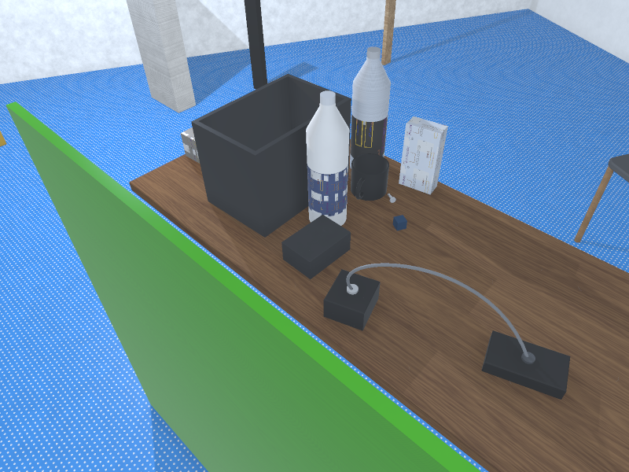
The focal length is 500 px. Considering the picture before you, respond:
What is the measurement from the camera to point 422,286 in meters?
1.007

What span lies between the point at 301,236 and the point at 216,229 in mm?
222

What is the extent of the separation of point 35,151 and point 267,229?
19.73 inches

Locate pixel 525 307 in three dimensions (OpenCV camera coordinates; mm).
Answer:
(408, 138, 964)

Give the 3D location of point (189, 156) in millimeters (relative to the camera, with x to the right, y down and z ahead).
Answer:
(-341, -217, 1355)

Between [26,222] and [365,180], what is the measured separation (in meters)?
2.132

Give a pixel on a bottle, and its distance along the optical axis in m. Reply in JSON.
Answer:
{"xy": [369, 107], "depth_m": 1.156}

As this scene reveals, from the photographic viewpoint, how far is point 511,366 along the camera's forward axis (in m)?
0.835

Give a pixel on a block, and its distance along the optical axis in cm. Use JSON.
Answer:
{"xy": [399, 223], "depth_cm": 111.6}

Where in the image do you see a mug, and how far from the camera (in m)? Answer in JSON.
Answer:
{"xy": [369, 182], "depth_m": 1.174}

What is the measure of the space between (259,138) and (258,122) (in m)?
0.044

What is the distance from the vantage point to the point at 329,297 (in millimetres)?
921

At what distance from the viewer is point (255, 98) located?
3.838 ft

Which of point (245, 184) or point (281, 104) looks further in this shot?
point (281, 104)

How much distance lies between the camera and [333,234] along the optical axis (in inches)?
41.28

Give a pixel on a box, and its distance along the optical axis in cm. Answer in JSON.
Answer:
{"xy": [316, 246], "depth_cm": 102.2}

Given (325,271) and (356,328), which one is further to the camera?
(325,271)

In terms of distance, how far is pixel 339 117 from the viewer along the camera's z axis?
979 millimetres

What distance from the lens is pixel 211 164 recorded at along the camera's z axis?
3.641 feet

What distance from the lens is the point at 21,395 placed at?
185.1 cm

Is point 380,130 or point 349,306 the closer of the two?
point 349,306
